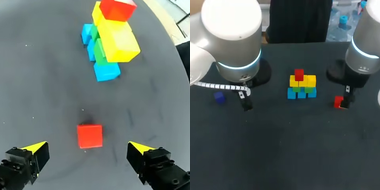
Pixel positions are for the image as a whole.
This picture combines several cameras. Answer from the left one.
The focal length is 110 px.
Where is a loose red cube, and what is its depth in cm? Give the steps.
Position in the image: (89, 136)
Opposite edges: (77, 136), (102, 136)
Size in the image = 102 − 77 = 25 px
Actual size ≈ 3.3 cm
Distance from the camera = focal length × actual size ÷ size in the image = 110 × 3.3 ÷ 25 = 14.5 cm
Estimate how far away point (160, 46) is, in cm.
23.7
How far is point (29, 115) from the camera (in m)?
0.15
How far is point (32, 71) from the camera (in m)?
0.16
